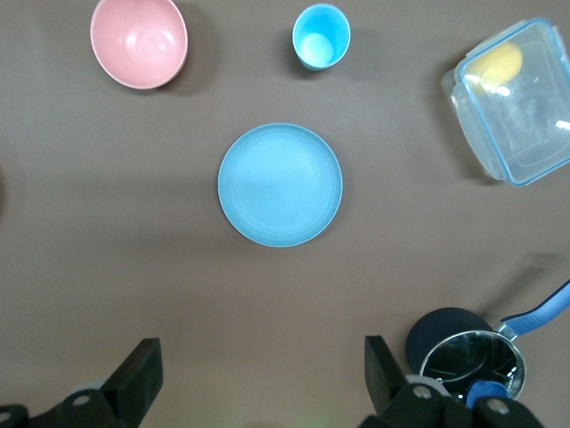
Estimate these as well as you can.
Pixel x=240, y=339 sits 63.0 cm from the camera.
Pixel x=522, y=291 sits 60.8 cm from the camera.
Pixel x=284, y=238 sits 58.3 cm from the camera.
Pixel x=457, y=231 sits 58.8 cm from the camera.
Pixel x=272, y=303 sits 61.7 cm from the camera.
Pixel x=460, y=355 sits 56.4 cm from the camera.
